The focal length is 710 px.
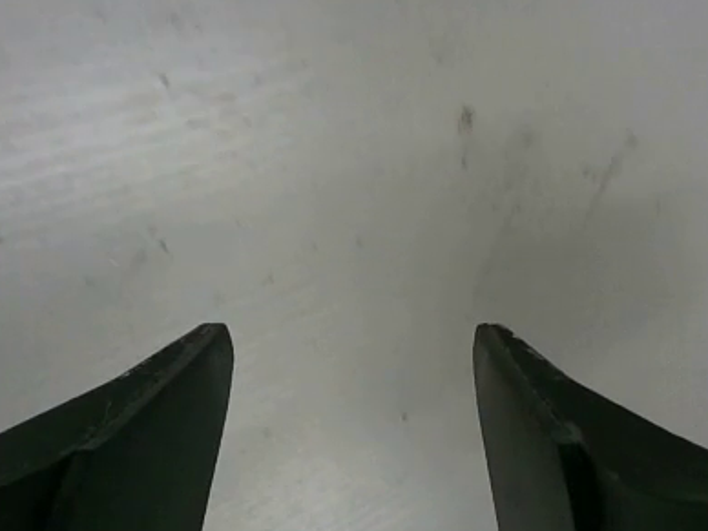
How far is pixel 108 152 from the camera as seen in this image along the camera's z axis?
207 millimetres

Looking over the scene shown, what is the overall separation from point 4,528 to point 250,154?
0.580 ft

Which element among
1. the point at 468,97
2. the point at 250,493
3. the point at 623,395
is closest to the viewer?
the point at 250,493

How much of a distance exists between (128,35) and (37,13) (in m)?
0.025

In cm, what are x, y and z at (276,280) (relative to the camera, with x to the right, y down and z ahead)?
(-2.5, 0.5, 23.1)

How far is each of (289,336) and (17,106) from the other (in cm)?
10.4

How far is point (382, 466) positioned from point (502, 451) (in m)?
0.133

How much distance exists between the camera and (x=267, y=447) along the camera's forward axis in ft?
0.737

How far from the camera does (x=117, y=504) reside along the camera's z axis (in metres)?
0.089

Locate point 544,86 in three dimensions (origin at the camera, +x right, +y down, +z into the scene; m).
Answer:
(0.081, -0.076, 0.300)

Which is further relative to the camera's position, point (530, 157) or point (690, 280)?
point (690, 280)

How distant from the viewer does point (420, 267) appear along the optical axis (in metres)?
0.260

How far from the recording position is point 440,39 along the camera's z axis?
0.897ft

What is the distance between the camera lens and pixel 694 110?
354 millimetres

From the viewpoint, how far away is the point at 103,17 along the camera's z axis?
0.209 metres

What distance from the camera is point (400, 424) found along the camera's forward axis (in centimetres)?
25.0

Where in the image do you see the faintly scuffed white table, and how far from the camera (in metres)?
(351,33), 0.253 metres

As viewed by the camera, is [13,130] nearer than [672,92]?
Yes
